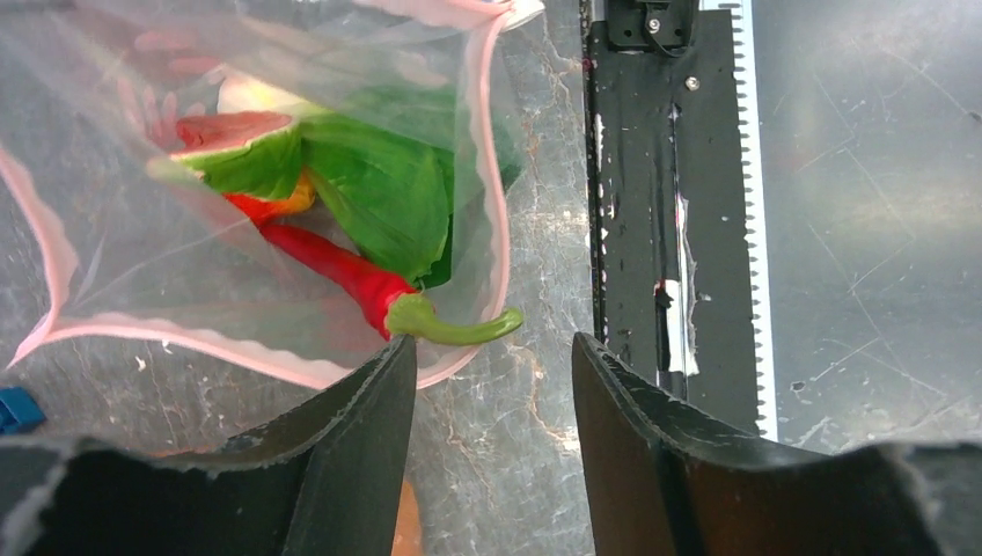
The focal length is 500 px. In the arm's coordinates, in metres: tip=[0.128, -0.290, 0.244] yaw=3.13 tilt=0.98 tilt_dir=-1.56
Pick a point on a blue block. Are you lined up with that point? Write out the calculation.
Blue block: at (29, 419)
Spot straight below the gripper: (506, 334)
Error right in the image ≈ -0.350 m
Error up in the image ≈ -0.059 m
Image right, in the arm's axes = (cos(yaw), sin(yaw)) = (cos(3.13), sin(3.13)) = (-1.000, 0.012)
Image up, in the arm's axes = (-sin(yaw), cos(yaw)) = (-0.012, -1.000)
Move = error right × image right + error up × image up = -0.350 × (-1.000, 0.012) + (-0.059) × (-0.012, -1.000) = (0.351, 0.055) m
New position = tip + move = (0.128, -0.290) + (0.351, 0.055) = (0.479, -0.235) m
Distance to move = √(0.351² + 0.055²) = 0.355 m
Lined up (within 0.02 m)? 0.355 ≥ 0.02, so no
